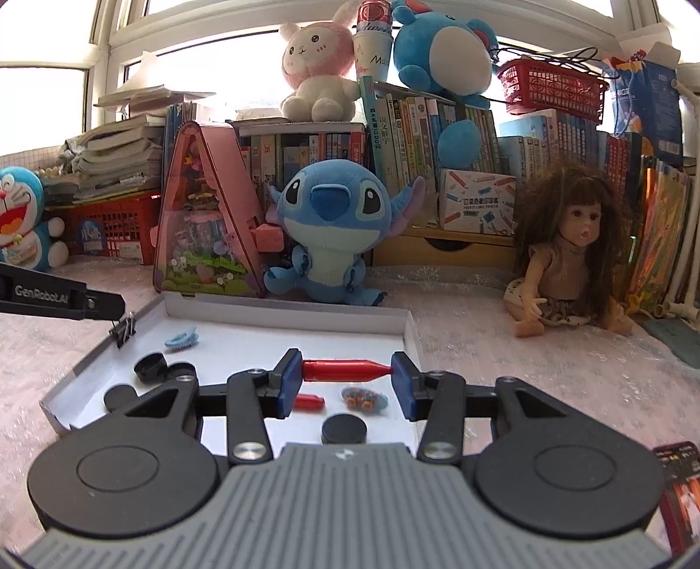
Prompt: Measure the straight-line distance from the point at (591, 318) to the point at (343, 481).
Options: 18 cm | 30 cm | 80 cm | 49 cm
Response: 49 cm

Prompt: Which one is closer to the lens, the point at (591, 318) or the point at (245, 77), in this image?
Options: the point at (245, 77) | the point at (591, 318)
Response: the point at (591, 318)

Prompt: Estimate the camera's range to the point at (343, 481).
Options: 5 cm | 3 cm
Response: 5 cm

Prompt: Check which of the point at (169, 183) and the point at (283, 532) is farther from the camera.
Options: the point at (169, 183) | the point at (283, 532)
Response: the point at (169, 183)

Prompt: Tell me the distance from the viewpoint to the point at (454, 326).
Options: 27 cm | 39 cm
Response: 39 cm

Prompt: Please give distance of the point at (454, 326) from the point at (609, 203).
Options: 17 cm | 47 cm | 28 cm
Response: 28 cm

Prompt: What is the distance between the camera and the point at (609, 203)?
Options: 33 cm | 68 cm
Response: 33 cm

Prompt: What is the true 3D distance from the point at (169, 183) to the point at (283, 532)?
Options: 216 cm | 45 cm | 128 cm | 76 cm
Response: 45 cm

